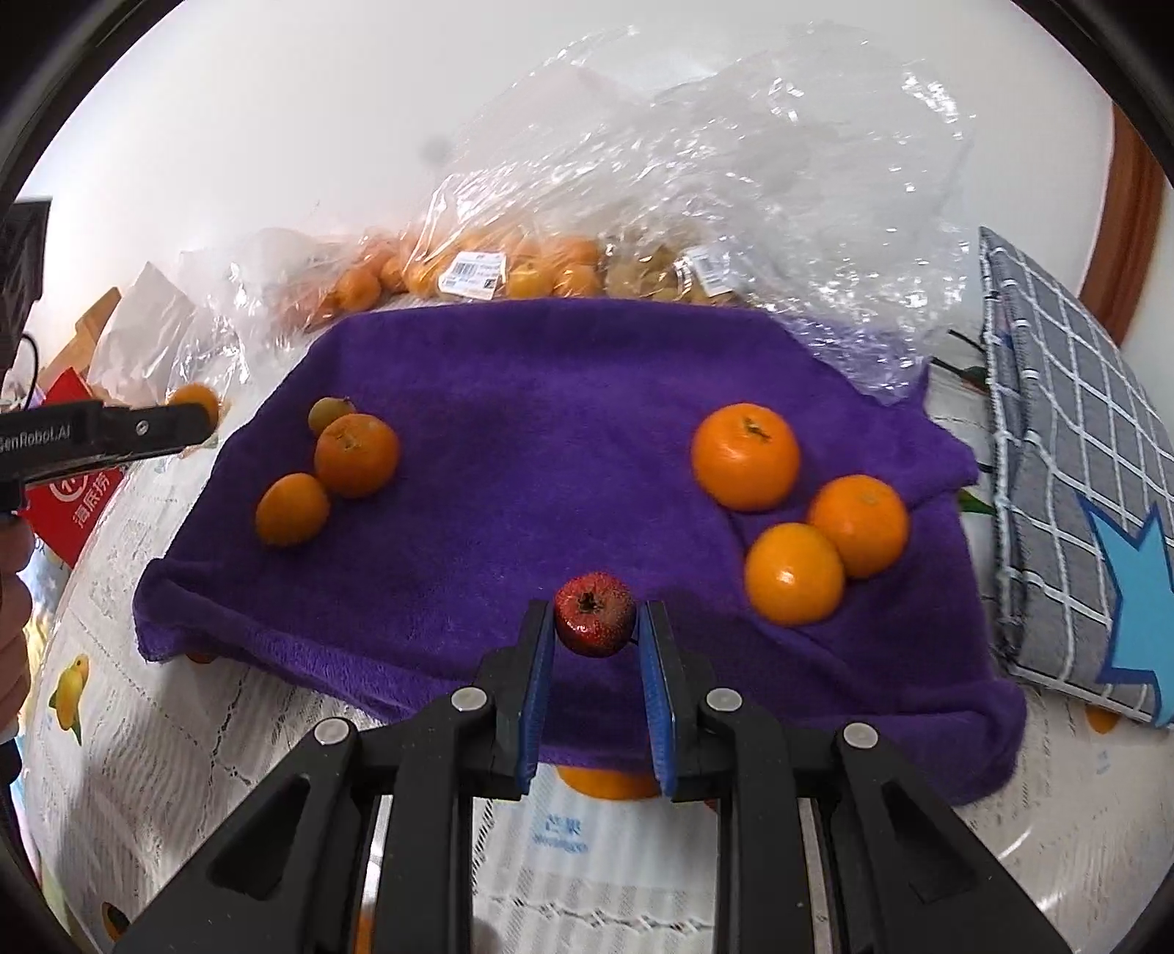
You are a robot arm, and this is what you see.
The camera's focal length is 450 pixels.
Considering only the image's vertical axis, to reach the small greenish fruit at column 329, row 413, which way does the small red fruit at column 595, row 613 need to move?
up
Which horizontal direction must the small greenish fruit at column 329, row 413 itself travel to be centred in the picture?
right
The small greenish fruit at column 329, row 413 is fixed in place; which horizontal direction should the purple towel at column 514, row 412 be shifted to reach it?
left
If someone dragged the small red fruit at column 595, row 613 to the small greenish fruit at column 329, row 413, would that drag bring the object closer to the camera or farther from it?
farther
To land on the purple towel at column 514, row 412, should the small red fruit at column 595, row 613 move up or down on screen?
up
